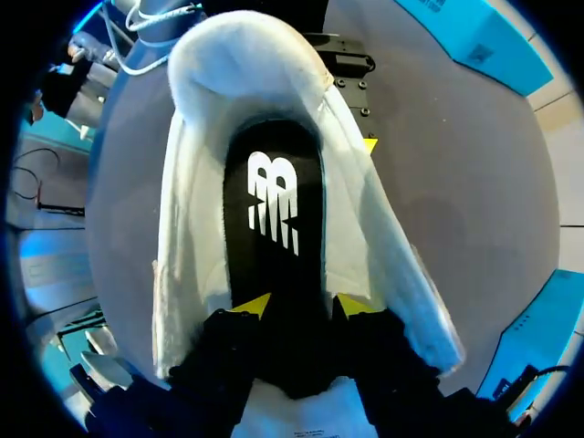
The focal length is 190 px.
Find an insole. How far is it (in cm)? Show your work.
Location: (272, 182)
Edge pixels: (227, 262), (322, 256)
Apparent size = sqrt((322 - 227)**2 + (262 - 256)**2) = 95 px
Actual size ~ 5.7 cm
Depth = focal length * actual size / apparent size = 190 * 5.7 / 95 = 11.4 cm
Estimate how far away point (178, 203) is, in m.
0.069
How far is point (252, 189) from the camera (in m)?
0.105
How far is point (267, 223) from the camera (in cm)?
10.7
